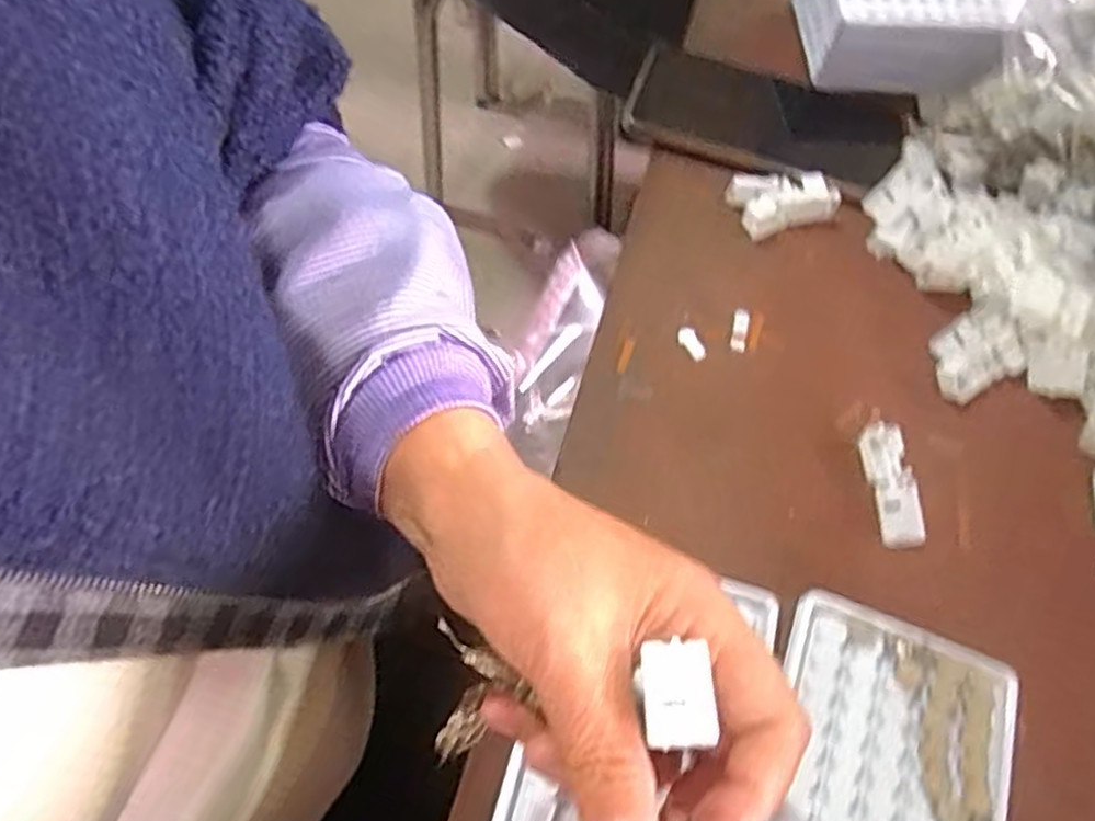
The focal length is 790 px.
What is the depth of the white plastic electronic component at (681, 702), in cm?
22.1
